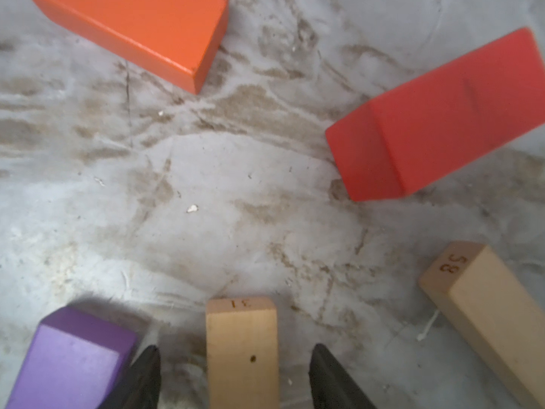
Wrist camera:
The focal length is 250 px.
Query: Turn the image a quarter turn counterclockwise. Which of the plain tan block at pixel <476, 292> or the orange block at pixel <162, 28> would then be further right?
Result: the plain tan block
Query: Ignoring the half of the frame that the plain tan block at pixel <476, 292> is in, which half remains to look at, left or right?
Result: left
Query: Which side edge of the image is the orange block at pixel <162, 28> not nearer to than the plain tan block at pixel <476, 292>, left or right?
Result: right
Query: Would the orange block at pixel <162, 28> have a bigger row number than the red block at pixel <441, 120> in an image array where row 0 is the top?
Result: no
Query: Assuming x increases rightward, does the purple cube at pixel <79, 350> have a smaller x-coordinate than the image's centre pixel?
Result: yes
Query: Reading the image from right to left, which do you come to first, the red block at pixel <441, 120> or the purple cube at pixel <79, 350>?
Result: the red block
